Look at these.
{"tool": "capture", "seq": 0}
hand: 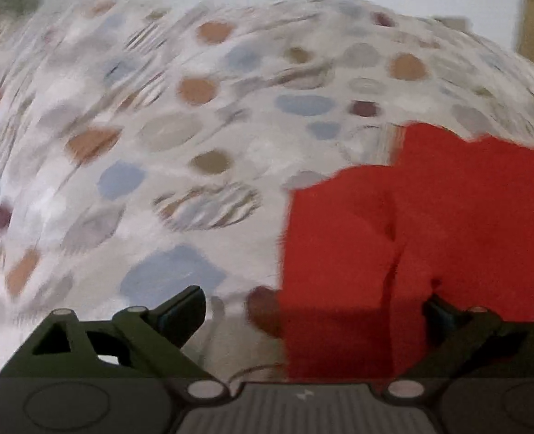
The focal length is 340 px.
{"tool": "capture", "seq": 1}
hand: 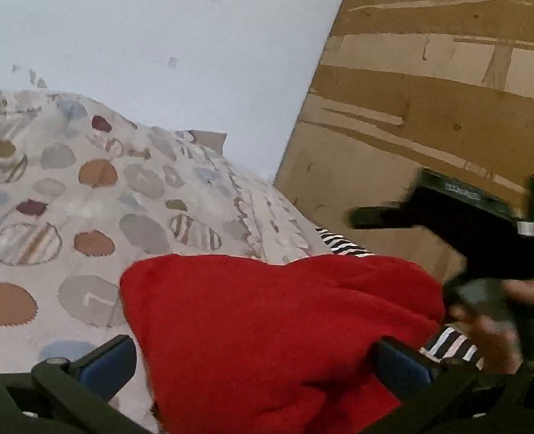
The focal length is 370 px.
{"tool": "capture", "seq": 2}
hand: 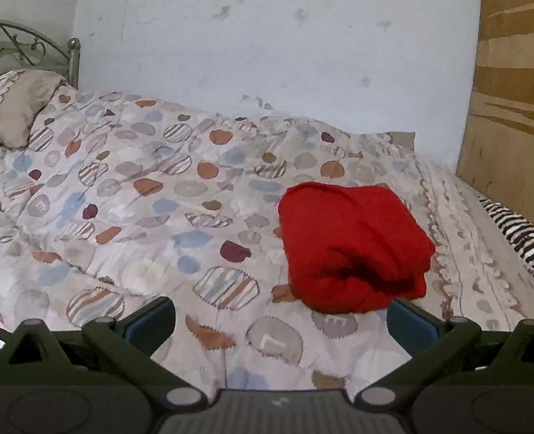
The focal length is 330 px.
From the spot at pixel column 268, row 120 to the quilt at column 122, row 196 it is 621 millimetres.
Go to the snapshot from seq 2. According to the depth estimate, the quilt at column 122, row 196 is 601 millimetres from the camera.
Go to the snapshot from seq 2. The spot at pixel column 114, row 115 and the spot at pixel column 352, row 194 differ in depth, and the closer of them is the spot at pixel column 352, row 194.
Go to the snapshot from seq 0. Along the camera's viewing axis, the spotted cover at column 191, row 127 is 357 millimetres out.
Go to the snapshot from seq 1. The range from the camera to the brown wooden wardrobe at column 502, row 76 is 804 millimetres.
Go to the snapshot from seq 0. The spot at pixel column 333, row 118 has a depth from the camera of 363 millimetres.
